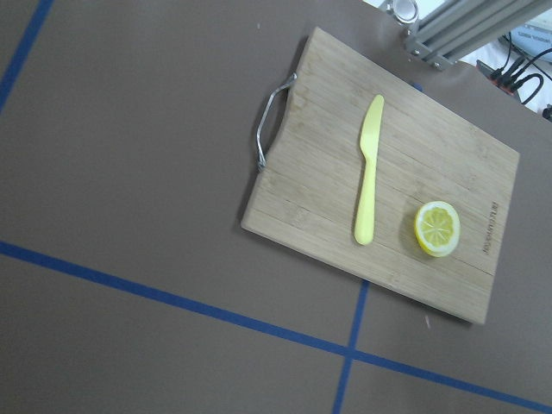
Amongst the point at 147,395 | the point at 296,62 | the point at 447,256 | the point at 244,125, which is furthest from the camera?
the point at 447,256

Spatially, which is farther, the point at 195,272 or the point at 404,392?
the point at 404,392

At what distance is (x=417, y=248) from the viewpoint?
0.474m

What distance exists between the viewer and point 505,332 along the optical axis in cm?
52.9

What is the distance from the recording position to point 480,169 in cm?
52.3

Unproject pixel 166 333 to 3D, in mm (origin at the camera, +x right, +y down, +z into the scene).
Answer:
(-104, 118, 381)

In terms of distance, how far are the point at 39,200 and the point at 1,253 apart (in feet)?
0.174

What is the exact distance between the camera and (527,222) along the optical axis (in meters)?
0.562

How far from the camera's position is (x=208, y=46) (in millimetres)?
420

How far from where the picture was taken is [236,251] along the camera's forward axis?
0.412 metres

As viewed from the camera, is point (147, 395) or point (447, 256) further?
point (447, 256)

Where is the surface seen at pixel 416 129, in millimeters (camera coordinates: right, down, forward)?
(171, -97, 491)

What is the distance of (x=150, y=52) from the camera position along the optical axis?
15.68 inches

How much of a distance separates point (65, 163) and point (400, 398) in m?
0.436

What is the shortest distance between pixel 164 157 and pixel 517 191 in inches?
18.82

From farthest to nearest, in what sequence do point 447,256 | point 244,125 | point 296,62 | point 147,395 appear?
point 447,256
point 296,62
point 244,125
point 147,395

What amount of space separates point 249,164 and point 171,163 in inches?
3.19

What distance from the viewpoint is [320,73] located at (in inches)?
17.70

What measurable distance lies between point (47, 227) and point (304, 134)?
0.266 meters

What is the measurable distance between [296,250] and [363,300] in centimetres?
10.5

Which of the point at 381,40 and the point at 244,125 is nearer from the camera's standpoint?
the point at 244,125

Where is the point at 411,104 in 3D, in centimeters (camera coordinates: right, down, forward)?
(16.6, -12.8, 49.2)

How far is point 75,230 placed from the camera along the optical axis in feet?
1.184
